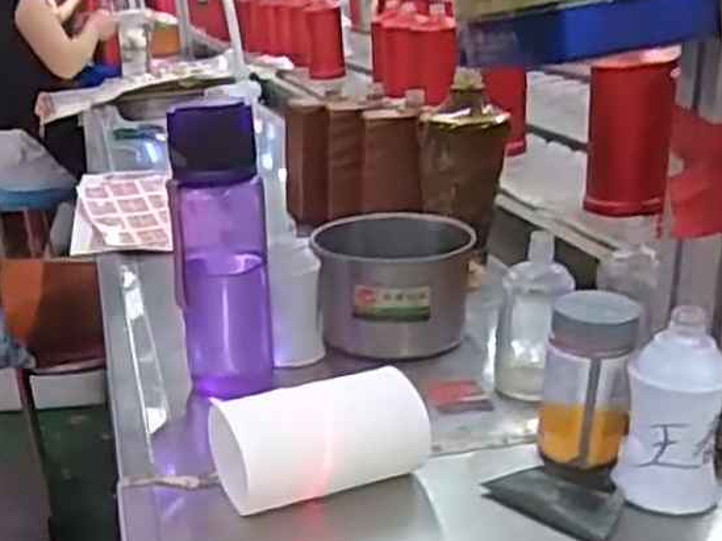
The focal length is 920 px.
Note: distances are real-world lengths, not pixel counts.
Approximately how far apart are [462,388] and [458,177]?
0.313m

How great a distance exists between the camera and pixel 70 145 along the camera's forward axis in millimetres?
2437

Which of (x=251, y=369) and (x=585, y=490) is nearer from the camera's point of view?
(x=585, y=490)

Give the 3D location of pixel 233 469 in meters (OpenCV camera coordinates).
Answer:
(-0.079, 0.123, 0.555)

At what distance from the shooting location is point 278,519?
0.567 metres

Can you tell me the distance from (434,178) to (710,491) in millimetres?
477

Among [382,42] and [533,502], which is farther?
[382,42]

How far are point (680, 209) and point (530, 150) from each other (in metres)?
0.818

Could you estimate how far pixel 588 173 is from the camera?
1.129 metres

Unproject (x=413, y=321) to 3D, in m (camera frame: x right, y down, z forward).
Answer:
(0.042, 0.044, 0.775)

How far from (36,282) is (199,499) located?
107.7 centimetres

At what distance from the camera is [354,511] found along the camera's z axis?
0.577 metres

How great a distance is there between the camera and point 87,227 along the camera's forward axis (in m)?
1.126

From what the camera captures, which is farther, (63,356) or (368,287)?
(63,356)

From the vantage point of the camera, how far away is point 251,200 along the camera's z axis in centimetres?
69.8

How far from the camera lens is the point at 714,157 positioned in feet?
1.937

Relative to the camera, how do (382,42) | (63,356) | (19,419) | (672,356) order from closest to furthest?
(672,356) < (63,356) < (382,42) < (19,419)

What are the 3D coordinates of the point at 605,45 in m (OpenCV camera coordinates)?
(0.120, -0.111, 0.503)

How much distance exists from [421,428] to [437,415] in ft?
0.242

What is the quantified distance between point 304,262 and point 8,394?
1644 millimetres

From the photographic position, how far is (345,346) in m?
0.788

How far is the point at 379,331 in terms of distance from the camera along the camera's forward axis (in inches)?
30.68

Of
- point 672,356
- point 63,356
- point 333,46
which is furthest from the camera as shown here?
point 333,46
